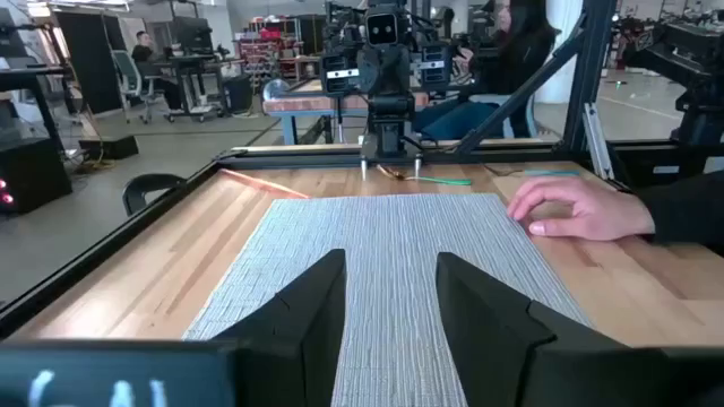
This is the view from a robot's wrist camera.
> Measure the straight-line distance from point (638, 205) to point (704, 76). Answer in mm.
About 435 millimeters apart.
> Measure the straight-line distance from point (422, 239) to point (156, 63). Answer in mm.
About 4965 millimeters apart.
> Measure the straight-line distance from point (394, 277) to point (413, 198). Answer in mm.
About 224 millimeters apart.
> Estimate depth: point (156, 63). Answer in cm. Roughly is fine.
It's 435 centimeters away.
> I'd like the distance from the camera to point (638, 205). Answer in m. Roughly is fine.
Looks like 0.44 meters.
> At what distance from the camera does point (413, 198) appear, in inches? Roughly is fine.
It's roughly 24 inches from the lens.
